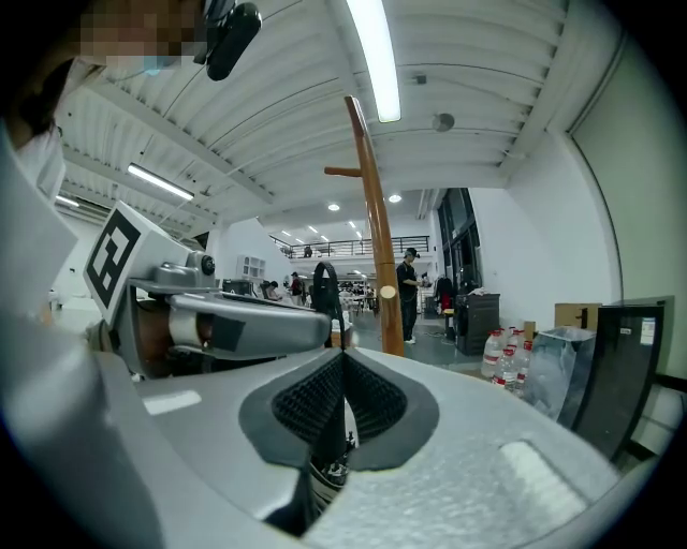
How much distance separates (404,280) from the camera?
240.0 cm

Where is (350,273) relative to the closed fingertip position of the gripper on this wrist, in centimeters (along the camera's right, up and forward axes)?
(23.6, -7.2, 607.0)

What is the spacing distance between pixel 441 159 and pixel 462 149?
291 mm

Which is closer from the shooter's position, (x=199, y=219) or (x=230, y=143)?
(x=230, y=143)

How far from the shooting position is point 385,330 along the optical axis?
215 mm

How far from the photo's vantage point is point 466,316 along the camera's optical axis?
190.2 centimetres

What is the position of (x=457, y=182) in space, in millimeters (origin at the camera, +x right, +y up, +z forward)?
(1508, 1171, 1760)

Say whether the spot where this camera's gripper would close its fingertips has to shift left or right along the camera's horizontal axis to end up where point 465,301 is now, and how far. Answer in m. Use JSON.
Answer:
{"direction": "right", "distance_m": 1.669}

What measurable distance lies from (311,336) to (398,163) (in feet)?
7.870

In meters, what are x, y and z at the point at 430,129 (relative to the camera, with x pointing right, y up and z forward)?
(0.917, 1.503, 1.282)

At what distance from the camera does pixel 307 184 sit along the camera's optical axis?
2373 mm

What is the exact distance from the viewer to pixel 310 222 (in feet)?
16.796

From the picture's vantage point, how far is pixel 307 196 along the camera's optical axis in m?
2.385

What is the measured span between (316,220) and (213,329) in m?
5.359

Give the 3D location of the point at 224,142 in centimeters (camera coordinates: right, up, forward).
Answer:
(-144.1, 155.5, 139.2)

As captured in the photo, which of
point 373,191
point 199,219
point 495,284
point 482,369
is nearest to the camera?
point 373,191

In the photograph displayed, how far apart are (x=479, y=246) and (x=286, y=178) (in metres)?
4.138

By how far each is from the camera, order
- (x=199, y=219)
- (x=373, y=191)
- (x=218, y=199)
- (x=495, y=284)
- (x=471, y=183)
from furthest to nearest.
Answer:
(x=199, y=219) → (x=218, y=199) → (x=495, y=284) → (x=471, y=183) → (x=373, y=191)

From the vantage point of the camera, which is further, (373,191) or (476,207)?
(476,207)

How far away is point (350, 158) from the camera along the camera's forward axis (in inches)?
72.19

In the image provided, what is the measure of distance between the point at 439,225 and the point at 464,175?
3835 millimetres

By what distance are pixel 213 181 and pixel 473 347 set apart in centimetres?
465.9

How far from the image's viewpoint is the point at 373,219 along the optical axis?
0.247 meters

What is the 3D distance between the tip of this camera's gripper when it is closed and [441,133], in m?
2.237

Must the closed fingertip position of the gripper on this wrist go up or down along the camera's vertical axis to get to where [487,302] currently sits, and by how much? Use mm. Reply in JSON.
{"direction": "down", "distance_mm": 378}

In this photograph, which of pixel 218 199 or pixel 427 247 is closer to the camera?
pixel 218 199

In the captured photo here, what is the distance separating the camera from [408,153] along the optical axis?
1.688 m
